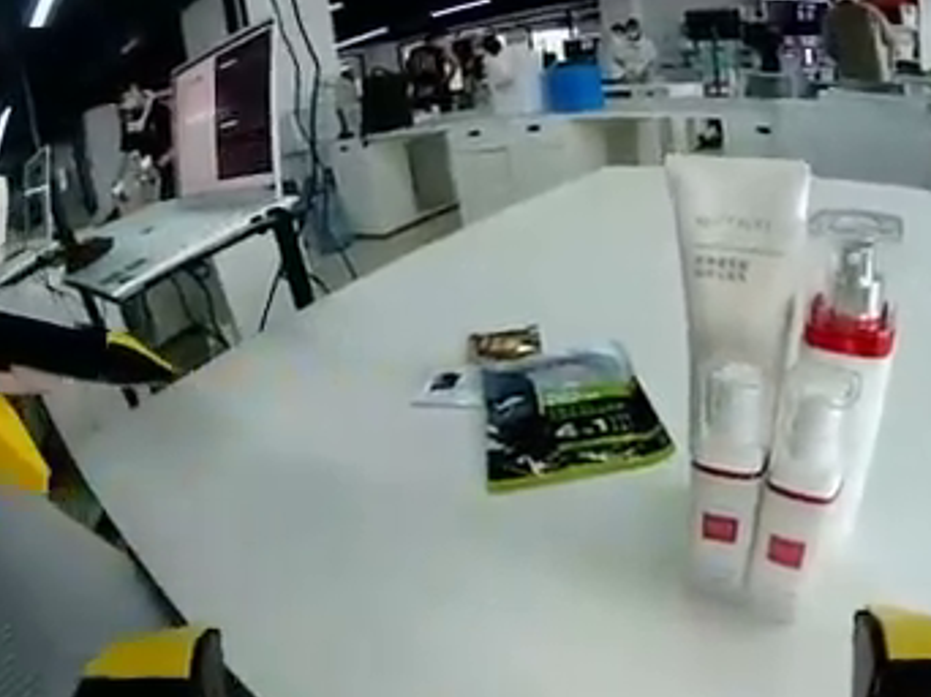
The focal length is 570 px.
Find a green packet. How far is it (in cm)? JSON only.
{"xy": [570, 415], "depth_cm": 39.4}
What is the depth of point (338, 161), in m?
3.587
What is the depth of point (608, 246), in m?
0.715
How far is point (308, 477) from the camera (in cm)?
37.1
